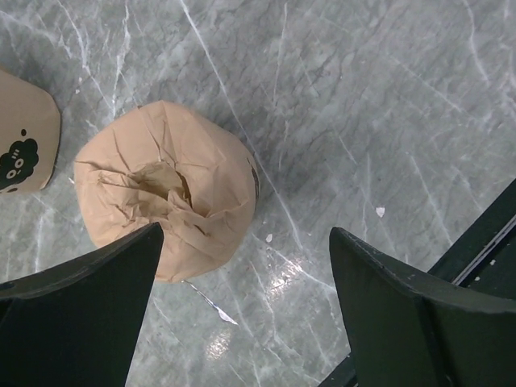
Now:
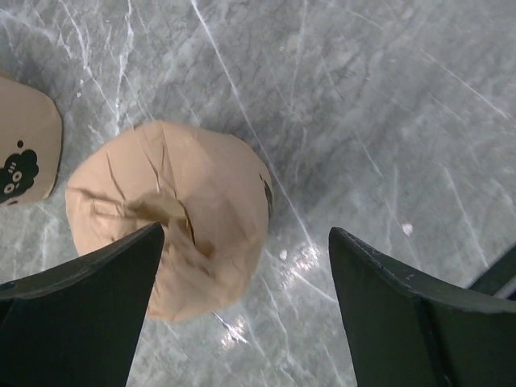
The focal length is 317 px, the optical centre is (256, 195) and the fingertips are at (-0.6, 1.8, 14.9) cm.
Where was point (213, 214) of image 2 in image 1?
[209, 180]
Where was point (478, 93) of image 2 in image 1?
[436, 90]
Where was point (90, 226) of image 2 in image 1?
[97, 196]
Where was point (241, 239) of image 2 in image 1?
[233, 202]
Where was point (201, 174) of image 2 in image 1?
[199, 146]
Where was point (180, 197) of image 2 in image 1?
[179, 167]
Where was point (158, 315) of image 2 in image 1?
[158, 277]
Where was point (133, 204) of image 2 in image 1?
[136, 175]
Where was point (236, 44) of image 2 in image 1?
[224, 47]
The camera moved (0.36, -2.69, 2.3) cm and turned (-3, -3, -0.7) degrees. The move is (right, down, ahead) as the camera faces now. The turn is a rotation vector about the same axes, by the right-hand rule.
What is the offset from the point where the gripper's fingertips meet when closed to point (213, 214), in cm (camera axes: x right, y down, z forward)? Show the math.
Match in image 1: (209, 180)
Lens distortion: small
With the camera's turn undone = (209, 180) rotated by (3, 3, 0.7) degrees = (226, 163)
Disparity in y = 163 - 214 = -51 px
Pixels from centre = 163 - 195 = -32 px
Depth = (focal length · move down - pixels from centre · move ahead) / disparity = (317 · (-2.69) - (-32) · 2.3) / (-51) = (-852.73 - (-73.6)) / (-51) = -779.13 / (-51) = 15.3 cm
Right of the camera = (x - centre x) · depth / focal length = (213 - 256) · 15.3 / 317 = -2.1 cm
Down from the camera = (y - centre y) · depth / focal length = (214 - 195) · 15.3 / 317 = 0.9 cm
Offset = (right, down, depth) - fingertips = (-2.1, 0.9, 15.3) - (-0.6, 1.8, 14.9) = (-1.5, -0.9, 0.4) cm
Between the fingers? maybe
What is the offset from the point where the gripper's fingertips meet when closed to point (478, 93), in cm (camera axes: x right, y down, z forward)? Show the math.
Match in image 1: (436, 90)
Lens distortion: small
With the camera's turn undone = (436, 90) rotated by (3, 3, 0.7) degrees = (464, 70)
Disparity in y = 70 - 93 = -23 px
Pixels from centre = 70 - 195 = -125 px
Depth = (focal length · move down - pixels from centre · move ahead) / disparity = (317 · (-2.69) - (-125) · 2.3) / (-23) = (-852.73 - (-287.5)) / (-23) = -565.23 / (-23) = 24.6 cm
Right of the camera ≈ 17.5 cm
Down from the camera ≈ -8.1 cm
Offset = (right, down, depth) - fingertips = (17.5, -8.1, 24.6) - (-0.6, 1.8, 14.9) = (18.1, -9.9, 9.7) cm
Between the fingers? no
